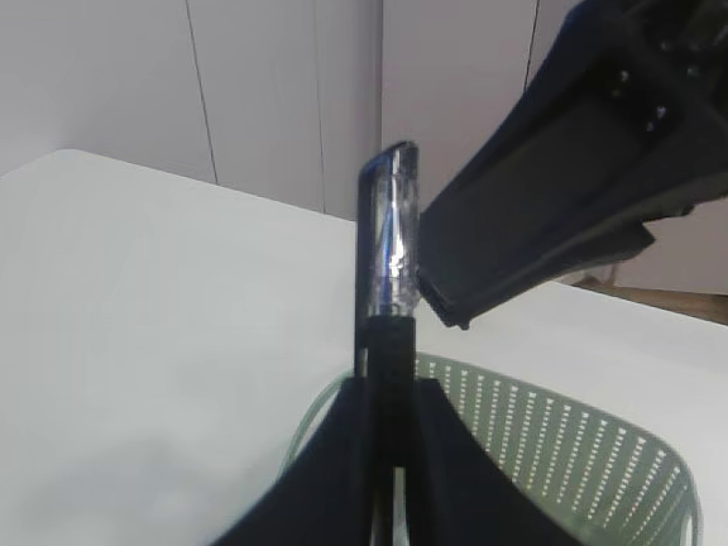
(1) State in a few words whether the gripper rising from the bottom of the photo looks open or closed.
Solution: It looks closed
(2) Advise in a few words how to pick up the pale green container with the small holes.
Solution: Pinch its thin rim gently
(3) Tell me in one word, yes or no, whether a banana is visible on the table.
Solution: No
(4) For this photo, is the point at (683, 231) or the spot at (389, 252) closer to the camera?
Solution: the spot at (389, 252)
